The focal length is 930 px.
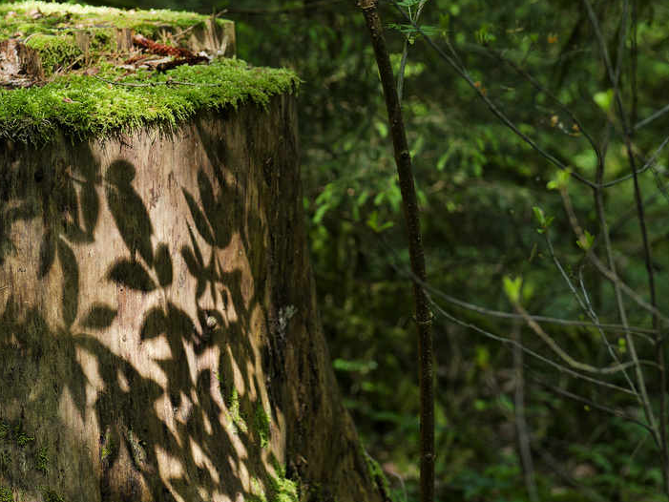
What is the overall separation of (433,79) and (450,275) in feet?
4.56

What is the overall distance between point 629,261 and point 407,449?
147 inches

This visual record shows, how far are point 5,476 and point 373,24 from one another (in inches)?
60.1

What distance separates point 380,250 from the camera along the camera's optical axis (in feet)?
21.3

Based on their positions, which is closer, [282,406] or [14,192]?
[14,192]

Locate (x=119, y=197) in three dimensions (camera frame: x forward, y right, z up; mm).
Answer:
(2511, -586, 148)

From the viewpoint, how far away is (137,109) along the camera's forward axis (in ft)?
8.30

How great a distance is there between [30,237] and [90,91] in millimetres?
466

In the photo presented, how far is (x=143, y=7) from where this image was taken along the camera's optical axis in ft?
19.4

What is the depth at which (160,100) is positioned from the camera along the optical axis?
2.60 metres

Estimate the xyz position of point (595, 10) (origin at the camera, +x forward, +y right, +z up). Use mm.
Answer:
(5707, 1579, 1460)

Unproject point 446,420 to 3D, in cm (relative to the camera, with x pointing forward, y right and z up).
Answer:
(714, 83, -126)

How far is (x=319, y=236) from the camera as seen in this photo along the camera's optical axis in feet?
19.8

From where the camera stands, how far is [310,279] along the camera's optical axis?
11.1ft

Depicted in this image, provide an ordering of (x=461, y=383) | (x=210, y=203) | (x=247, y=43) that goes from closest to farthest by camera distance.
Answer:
(x=210, y=203)
(x=247, y=43)
(x=461, y=383)

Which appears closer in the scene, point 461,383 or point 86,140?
point 86,140

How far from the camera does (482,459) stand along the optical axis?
7039 millimetres

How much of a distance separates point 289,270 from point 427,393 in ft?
2.93

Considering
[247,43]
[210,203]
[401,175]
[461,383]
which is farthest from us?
[461,383]

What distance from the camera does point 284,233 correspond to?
3.15 meters

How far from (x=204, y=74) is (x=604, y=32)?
3.94 meters

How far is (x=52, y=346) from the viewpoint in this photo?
2.48 meters

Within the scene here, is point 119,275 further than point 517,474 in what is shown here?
No
